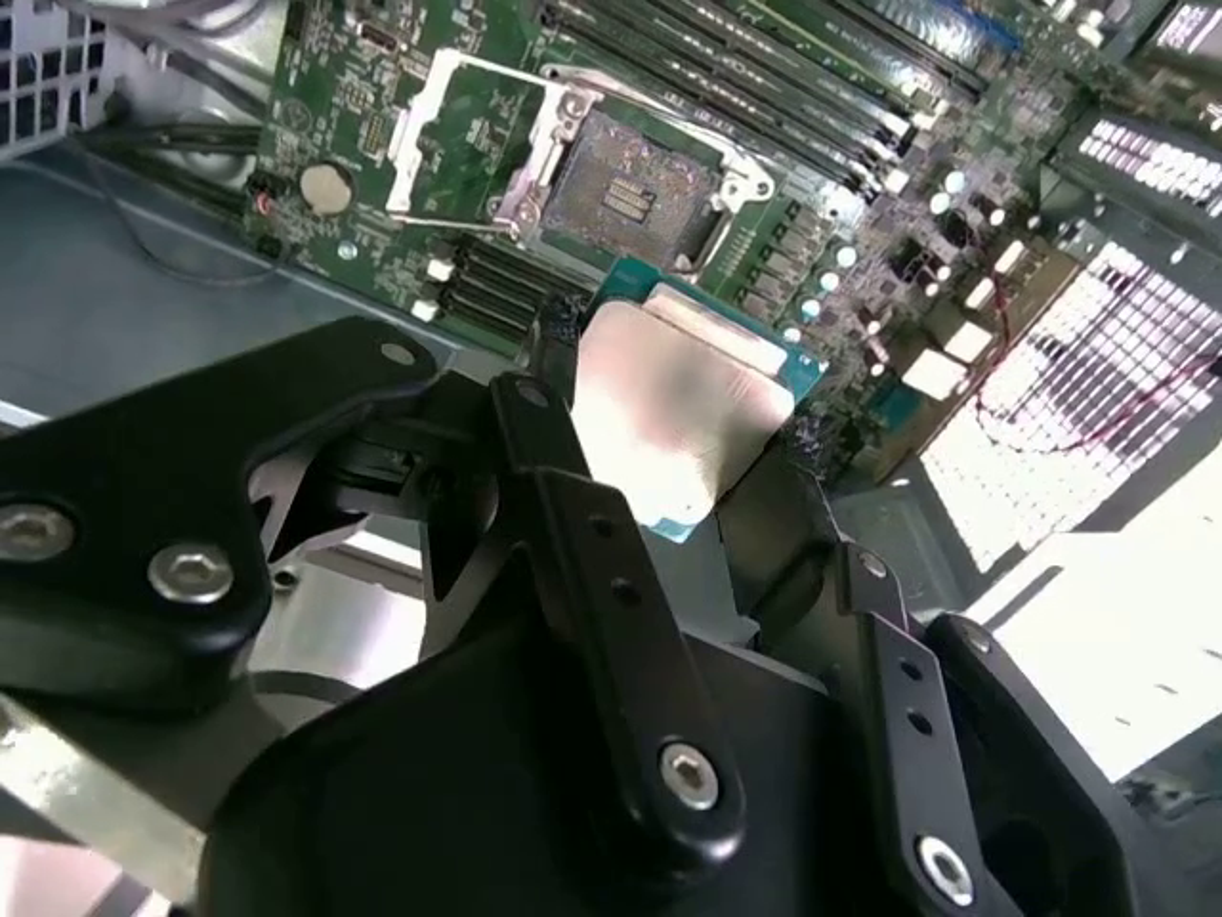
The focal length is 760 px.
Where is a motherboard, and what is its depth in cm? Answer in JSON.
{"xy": [816, 161], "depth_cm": 30.0}
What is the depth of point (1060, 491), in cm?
25.7
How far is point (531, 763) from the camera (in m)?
0.063
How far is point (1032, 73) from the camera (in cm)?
28.1
